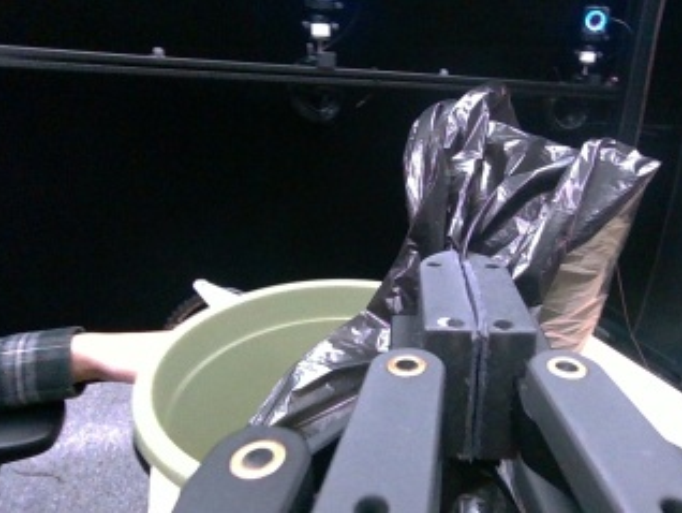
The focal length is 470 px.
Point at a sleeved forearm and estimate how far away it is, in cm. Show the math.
Position in the image: (11, 368)
Opposite edges: (14, 336), (21, 404)
Apparent span = √((21 - 14)² + (404 - 336)²) = 68 px
True span ≈ 6.7 cm
Distance = focal length · true span / apparent span = 470 · 6.7 / 68 = 46.3 cm
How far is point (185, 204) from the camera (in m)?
1.169
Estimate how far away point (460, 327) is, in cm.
7.8
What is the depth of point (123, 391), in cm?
151.5
